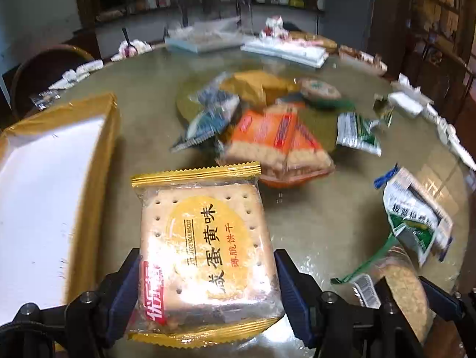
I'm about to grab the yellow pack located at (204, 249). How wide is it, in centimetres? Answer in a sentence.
The estimated width of the yellow pack located at (204, 249) is 6.8 cm.
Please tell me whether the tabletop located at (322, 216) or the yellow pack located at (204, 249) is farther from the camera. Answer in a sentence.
In this photo, of the tabletop located at (322, 216) and the yellow pack located at (204, 249), the more distant one is the tabletop.
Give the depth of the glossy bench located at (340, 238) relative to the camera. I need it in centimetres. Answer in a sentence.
The glossy bench located at (340, 238) has a depth from the camera of 20.7 cm.
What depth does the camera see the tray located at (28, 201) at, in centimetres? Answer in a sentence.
In this image, the depth of the tray located at (28, 201) is roughly 20.9 cm.
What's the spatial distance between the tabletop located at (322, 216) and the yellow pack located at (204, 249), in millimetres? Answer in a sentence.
The estimated distance from the yellow pack located at (204, 249) to the tabletop located at (322, 216) is 171 mm.
